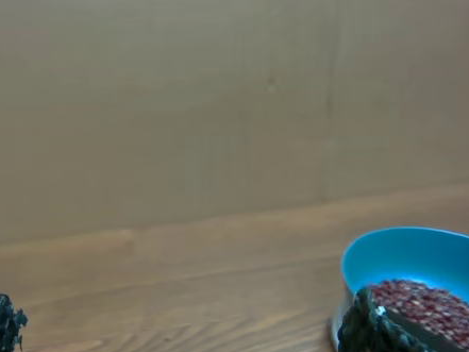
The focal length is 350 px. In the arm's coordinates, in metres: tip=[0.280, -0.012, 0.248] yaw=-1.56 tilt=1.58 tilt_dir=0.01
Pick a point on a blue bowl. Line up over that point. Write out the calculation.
Blue bowl: at (436, 256)
Going straight down, the gripper lands: below the image
Offset right in the image ≈ 0.259 m
Offset up in the image ≈ 0.236 m
Image right, in the arm's axes = (cos(yaw), sin(yaw)) = (cos(-1.56), sin(-1.56)) = (0.011, -1.000)
Image up, in the arm's axes = (-sin(yaw), cos(yaw)) = (1.000, 0.011)
Move = offset right · image right + offset up · image up = 0.259 · (0.011, -1.000) + 0.236 · (1.000, 0.011) = (0.239, -0.256) m
Target = tip + move = (0.280, -0.012) + (0.239, -0.256) = (0.519, -0.268) m
Distance to move = √(0.239² + (-0.256)²) = 0.350 m
Lined up already (within 0.02 m)? 0.350 ≥ 0.02, so no
